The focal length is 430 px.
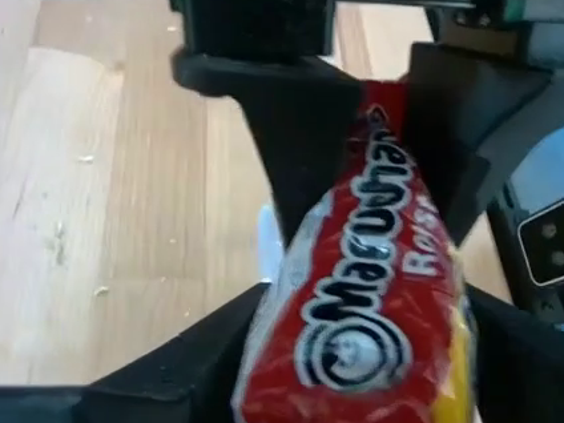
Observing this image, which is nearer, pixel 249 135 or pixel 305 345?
pixel 305 345

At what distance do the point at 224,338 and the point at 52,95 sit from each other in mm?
211

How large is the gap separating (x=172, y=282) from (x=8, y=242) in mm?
71

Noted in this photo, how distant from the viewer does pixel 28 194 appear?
0.21m

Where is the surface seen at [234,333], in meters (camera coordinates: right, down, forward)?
(-0.008, 0.022, 0.077)

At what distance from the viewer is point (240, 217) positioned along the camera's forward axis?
23.3 centimetres

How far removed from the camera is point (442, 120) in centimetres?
11.0

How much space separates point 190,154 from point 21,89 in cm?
8.9

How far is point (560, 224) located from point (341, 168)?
208mm

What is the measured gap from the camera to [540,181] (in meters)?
1.62

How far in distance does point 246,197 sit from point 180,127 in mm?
55

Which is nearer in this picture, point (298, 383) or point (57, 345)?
point (298, 383)

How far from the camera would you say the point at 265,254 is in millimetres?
227

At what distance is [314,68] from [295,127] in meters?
0.01

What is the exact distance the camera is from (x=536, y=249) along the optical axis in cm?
25.0

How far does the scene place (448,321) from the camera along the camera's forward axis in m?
0.07

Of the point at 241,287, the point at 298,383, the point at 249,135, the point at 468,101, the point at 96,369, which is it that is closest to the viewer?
the point at 298,383

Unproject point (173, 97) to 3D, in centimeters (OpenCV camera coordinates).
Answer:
(-6.2, -6.5, 25.6)

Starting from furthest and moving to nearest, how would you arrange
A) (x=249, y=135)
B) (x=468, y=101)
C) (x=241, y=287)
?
(x=249, y=135), (x=241, y=287), (x=468, y=101)

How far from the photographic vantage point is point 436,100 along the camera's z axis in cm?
11.2

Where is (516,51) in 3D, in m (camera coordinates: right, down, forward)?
(0.051, -0.035, 0.091)

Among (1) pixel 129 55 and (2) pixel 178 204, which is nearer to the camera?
(2) pixel 178 204

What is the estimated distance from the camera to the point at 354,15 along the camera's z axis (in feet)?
1.13
